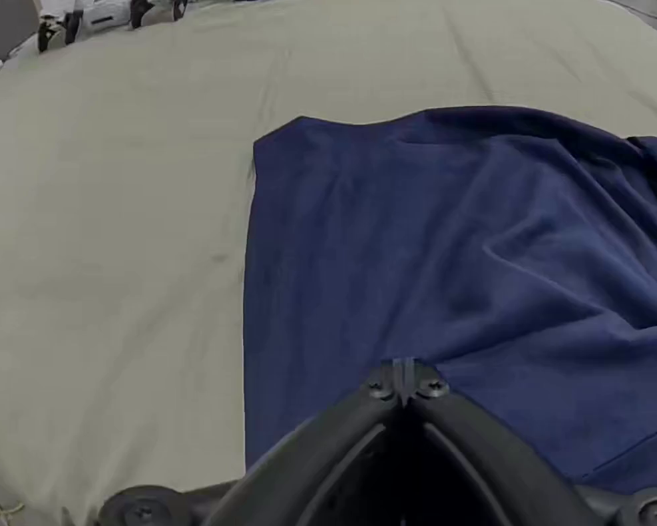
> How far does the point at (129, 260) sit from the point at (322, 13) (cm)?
Measured in 3D, the distance from the point at (322, 13) to the point at (129, 260) is 58.3 cm.
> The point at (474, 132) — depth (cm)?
Along the camera's viewing axis, the point at (474, 132) is 34.5 cm out.
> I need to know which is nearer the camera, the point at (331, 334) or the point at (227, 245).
Out of the point at (331, 334) and the point at (227, 245), closest to the camera is the point at (331, 334).
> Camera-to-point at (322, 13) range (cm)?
From the viewpoint of this photo, the point at (322, 13) is 62.2 cm away.
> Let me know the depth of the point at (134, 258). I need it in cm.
The point at (134, 258) is at a depth of 32.3 cm.
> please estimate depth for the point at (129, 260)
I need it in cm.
The estimated depth of the point at (129, 260) from the camera is 32.3 cm.
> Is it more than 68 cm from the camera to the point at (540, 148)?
No
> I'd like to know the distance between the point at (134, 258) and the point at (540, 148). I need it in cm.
The point at (134, 258) and the point at (540, 148) sit about 39.6 cm from each other.
